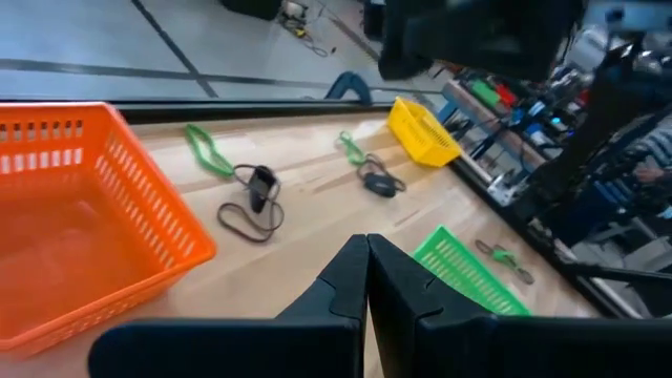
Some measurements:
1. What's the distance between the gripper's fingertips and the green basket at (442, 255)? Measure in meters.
Roughly 0.343 meters.
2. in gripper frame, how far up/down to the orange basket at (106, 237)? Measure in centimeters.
It's 5.9 centimeters down in the gripper's frame.
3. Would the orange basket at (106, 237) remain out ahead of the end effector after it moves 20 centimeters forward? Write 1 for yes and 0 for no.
0
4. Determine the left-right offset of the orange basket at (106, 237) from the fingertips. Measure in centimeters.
17.7 centimeters left or so.
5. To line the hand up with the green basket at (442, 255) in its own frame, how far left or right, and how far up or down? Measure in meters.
It's 0.119 meters right and 0.164 meters down.
